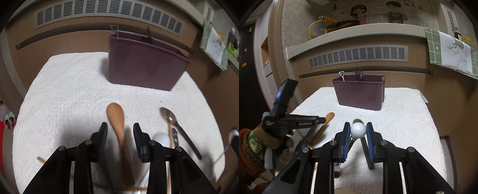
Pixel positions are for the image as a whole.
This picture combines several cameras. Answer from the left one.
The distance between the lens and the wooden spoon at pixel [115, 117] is 148 millimetres.
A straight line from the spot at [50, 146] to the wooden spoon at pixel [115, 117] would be 121 millimetres long.
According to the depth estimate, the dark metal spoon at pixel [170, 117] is 169 millimetres from the camera.
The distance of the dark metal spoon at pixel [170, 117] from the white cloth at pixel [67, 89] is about 226 millimetres.
